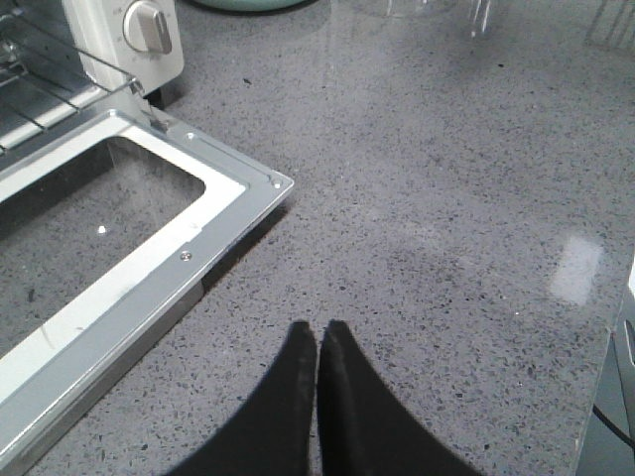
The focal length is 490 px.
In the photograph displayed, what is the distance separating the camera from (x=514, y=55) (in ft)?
1.612

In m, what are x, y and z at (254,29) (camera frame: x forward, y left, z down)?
(0.522, 0.067, -0.201)

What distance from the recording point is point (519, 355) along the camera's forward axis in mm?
267

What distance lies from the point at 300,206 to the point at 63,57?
0.196 metres

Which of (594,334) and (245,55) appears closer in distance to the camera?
(594,334)

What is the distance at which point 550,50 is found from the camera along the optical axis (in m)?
0.498

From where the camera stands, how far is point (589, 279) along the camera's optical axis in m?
0.303

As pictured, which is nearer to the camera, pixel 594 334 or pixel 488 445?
pixel 488 445

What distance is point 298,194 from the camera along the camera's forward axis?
0.351m

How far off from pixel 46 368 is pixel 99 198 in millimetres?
150

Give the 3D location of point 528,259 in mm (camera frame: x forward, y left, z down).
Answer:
(313, -134, 26)

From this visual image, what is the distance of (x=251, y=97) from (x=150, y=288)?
234mm

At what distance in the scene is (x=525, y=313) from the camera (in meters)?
0.285

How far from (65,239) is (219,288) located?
4.33 inches

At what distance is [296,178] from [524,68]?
26.7cm

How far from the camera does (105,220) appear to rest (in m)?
0.330

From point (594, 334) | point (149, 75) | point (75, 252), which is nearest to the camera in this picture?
point (594, 334)

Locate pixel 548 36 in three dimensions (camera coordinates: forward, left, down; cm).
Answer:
(51.8, -24.1, -19.1)

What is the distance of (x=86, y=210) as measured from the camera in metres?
0.336

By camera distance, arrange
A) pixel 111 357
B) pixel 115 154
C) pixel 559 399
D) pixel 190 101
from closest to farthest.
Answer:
pixel 111 357
pixel 559 399
pixel 115 154
pixel 190 101

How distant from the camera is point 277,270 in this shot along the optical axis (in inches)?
11.99

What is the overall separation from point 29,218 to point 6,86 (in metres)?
0.094

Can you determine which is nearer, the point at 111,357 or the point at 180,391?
the point at 111,357
